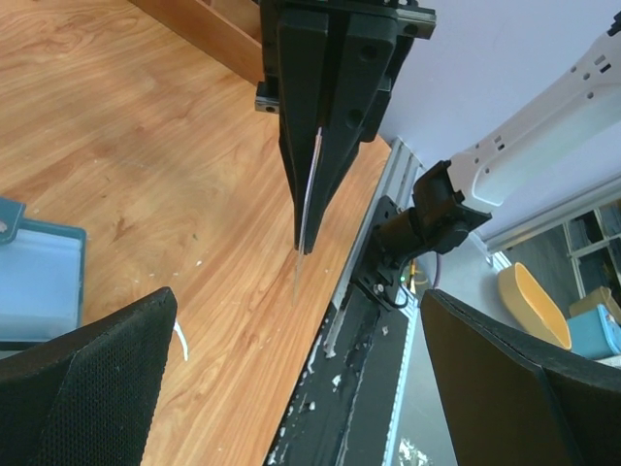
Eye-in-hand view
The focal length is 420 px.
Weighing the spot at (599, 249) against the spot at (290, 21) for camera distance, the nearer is the spot at (290, 21).
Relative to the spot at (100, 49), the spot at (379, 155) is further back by 0.319 meters.
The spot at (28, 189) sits 0.295 meters from the camera.
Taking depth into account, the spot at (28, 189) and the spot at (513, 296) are 0.760 meters apart.
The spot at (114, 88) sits 0.392 meters from the camera.
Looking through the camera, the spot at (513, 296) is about 0.770 meters away.
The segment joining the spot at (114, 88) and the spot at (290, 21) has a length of 0.283 meters.
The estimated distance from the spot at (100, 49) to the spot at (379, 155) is 0.456 meters.
